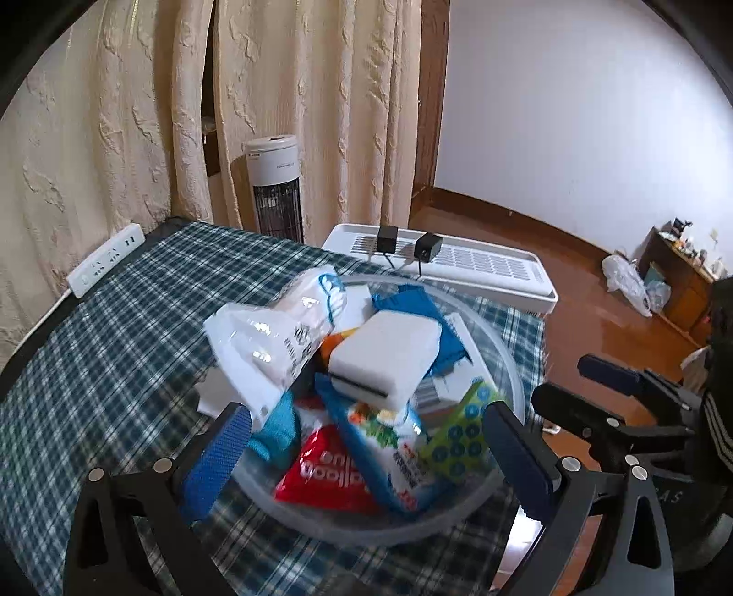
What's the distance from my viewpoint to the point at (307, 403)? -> roughly 178 mm
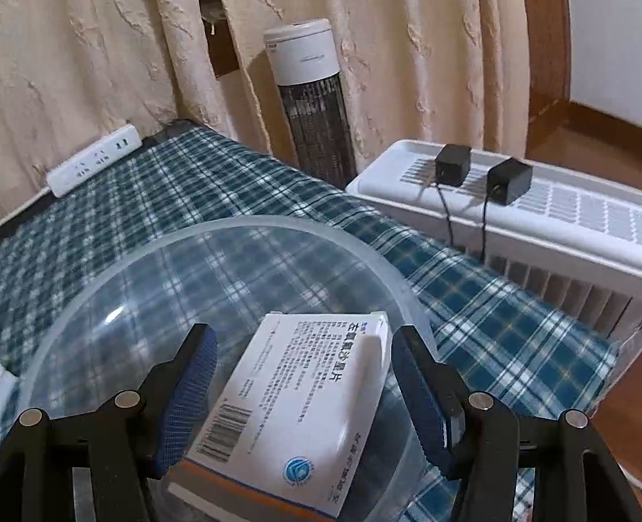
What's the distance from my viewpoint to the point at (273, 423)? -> roughly 123 mm
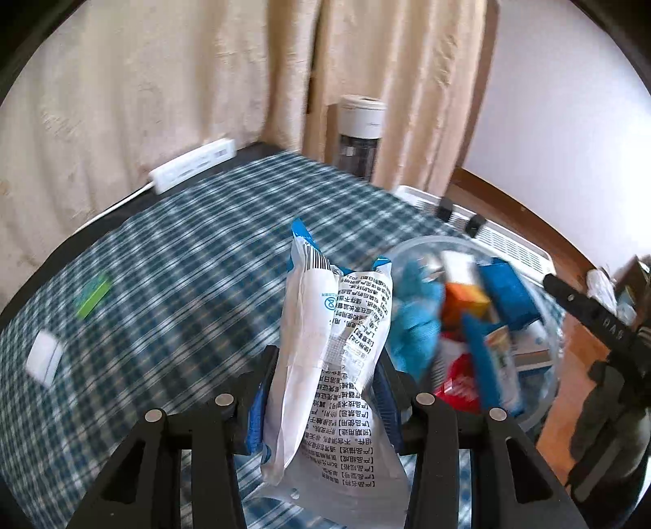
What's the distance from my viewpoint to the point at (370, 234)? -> roughly 309 mm
